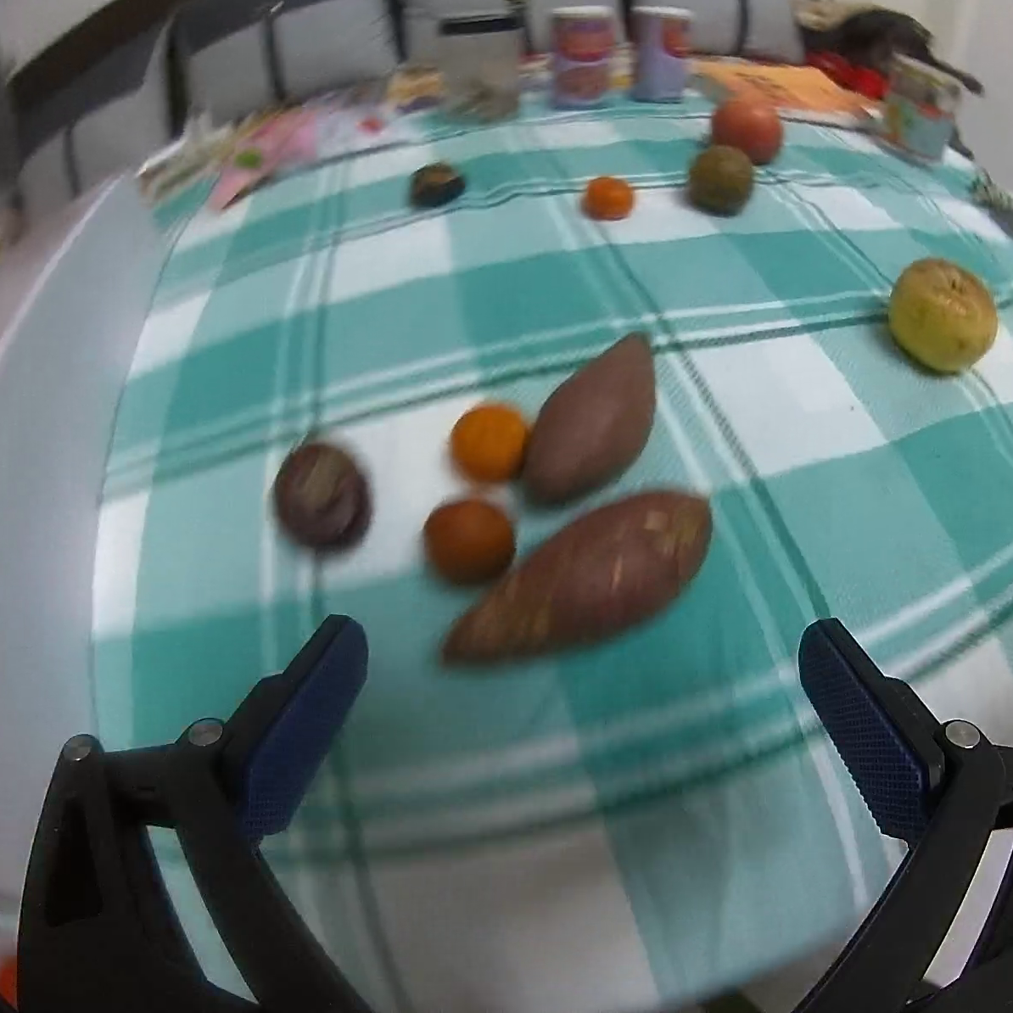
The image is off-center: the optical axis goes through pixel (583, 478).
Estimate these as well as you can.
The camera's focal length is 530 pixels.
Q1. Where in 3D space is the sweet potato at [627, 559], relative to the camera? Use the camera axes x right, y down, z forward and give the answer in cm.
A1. (1.3, 2.4, 14.3)

